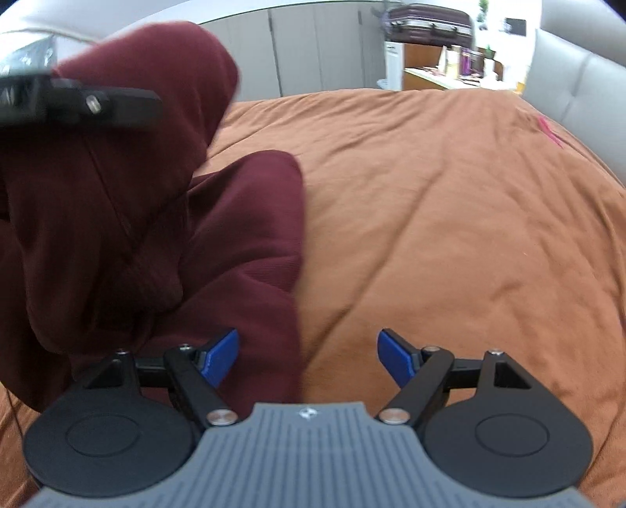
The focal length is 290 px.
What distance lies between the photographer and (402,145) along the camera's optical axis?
1.344 feet

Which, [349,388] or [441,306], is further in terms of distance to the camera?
[441,306]

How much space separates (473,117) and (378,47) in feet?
8.51

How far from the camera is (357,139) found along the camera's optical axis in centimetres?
43.0

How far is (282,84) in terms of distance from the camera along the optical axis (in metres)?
2.60

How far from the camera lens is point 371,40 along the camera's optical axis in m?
2.20

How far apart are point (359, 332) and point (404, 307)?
3.8 cm

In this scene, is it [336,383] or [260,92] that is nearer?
[336,383]

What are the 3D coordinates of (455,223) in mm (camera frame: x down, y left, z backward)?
(-39, -140, -260)

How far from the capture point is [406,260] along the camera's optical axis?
0.23 meters

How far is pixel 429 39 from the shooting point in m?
1.12

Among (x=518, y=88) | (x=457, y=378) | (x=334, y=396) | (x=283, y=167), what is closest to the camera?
(x=457, y=378)

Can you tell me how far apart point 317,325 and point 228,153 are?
378 mm

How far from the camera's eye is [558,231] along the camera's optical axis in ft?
0.76

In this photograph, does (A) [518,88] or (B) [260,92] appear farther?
(B) [260,92]

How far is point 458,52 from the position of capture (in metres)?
0.91

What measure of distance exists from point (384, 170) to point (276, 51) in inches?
112.27

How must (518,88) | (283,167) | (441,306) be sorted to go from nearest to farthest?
(441,306) < (283,167) < (518,88)

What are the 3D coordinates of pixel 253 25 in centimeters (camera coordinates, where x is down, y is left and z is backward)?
(-233.9, 56.1, -213.5)

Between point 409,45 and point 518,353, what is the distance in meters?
1.64

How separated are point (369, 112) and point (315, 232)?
0.38 m

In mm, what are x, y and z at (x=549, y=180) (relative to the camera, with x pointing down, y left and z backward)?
(-113, -323, -288)

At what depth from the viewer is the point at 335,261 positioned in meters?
0.24
